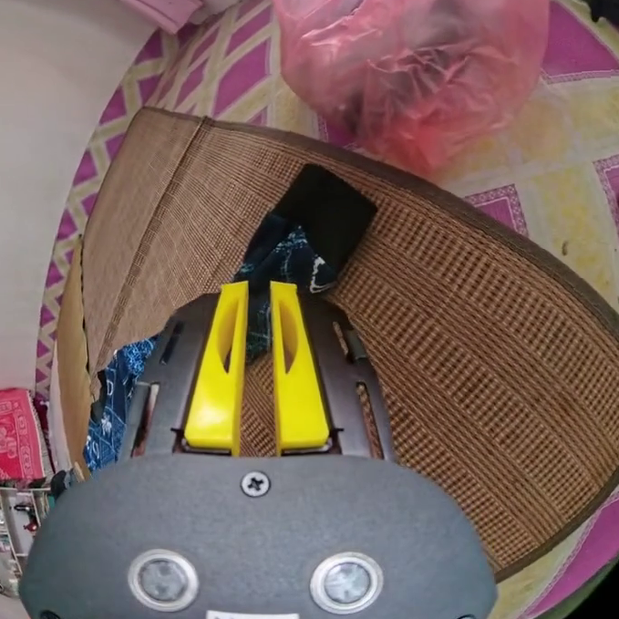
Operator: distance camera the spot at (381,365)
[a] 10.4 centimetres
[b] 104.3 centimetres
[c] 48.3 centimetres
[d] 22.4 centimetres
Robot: d
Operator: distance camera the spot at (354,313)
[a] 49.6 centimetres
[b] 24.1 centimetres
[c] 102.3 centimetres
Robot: b
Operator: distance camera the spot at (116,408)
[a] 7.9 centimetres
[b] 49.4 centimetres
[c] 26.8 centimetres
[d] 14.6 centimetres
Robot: b
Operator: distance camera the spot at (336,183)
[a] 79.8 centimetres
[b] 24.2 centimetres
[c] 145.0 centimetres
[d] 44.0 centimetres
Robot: b
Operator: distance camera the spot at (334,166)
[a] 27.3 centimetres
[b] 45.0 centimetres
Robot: a
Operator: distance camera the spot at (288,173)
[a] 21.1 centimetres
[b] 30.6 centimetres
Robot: b
